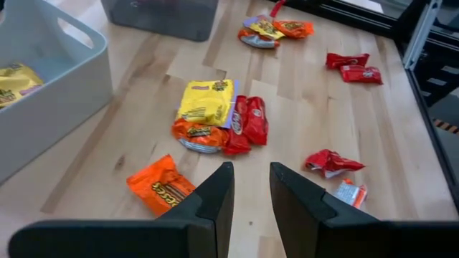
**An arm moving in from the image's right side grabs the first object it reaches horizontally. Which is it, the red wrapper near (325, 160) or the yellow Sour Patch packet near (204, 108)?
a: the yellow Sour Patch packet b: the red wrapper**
b

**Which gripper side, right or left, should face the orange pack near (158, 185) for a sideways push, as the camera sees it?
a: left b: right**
a

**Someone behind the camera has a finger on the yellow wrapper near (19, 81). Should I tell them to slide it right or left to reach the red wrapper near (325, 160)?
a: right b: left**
a

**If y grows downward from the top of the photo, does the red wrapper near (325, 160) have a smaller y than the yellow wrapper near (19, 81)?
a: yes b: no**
b

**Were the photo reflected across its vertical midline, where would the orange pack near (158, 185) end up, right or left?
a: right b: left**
a

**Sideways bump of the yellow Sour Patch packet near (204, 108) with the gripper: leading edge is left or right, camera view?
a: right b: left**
b

